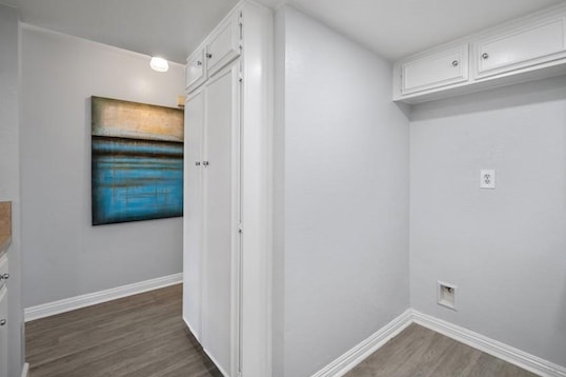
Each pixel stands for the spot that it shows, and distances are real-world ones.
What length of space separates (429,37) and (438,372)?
2283mm

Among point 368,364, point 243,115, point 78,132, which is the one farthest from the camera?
point 78,132

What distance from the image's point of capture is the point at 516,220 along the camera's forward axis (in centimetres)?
187

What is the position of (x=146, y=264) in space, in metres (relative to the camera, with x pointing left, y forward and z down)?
(1.53, 3.07, 0.85)

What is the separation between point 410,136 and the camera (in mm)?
2391

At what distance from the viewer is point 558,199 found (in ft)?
5.59

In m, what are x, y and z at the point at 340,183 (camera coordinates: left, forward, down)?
(-0.39, 1.78, -0.04)

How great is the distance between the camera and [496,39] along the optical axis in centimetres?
168

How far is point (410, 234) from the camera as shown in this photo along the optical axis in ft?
7.99

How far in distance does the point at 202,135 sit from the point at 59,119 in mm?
1668

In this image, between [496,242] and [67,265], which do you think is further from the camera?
[67,265]

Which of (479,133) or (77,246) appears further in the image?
(77,246)

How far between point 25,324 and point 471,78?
13.4 feet

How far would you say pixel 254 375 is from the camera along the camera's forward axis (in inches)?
61.6

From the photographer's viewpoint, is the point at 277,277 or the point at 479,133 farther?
the point at 479,133

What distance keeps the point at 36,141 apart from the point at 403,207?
11.0ft

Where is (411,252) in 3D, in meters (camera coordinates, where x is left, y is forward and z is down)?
(-1.17, 2.44, 0.57)

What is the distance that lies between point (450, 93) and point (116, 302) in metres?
3.63

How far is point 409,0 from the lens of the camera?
56.0 inches

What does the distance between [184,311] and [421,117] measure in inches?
105

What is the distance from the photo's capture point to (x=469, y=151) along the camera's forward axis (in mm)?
2050

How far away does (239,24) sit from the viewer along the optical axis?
145cm

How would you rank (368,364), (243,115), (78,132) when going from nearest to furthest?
(243,115) < (368,364) < (78,132)
